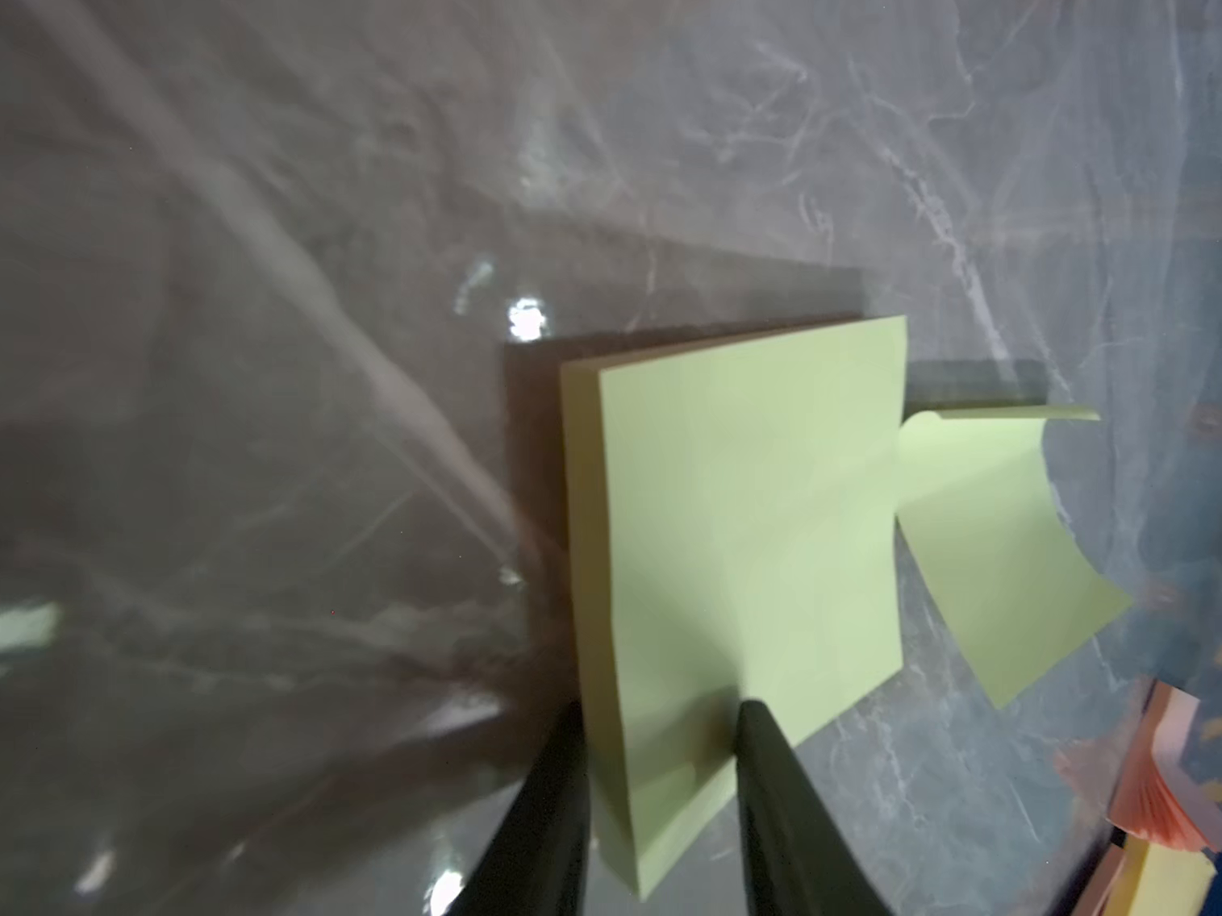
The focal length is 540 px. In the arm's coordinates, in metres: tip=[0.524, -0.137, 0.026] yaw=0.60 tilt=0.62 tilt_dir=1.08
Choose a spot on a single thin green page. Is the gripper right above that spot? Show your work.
Single thin green page: at (991, 550)
Spot straight below the gripper: (668, 729)
Error right in the image ≈ 0.101 m
Error up in the image ≈ 0.009 m
Image right, in the arm's axes = (cos(yaw), sin(yaw)) = (cos(0.60), sin(0.60)) = (0.825, 0.565)
Image up, in the arm's axes = (-sin(yaw), cos(yaw)) = (-0.565, 0.825)
Move = error right · image right + error up · image up = 0.101 · (0.825, 0.565) + 0.009 · (-0.565, 0.825) = (0.078, 0.064) m
New position = tip + move = (0.524, -0.137) + (0.078, 0.064) = (0.602, -0.073) m
Distance to move = √(0.078² + 0.064²) = 0.101 m
Lined up (within 0.02 m)? 0.101 ≥ 0.02, so no
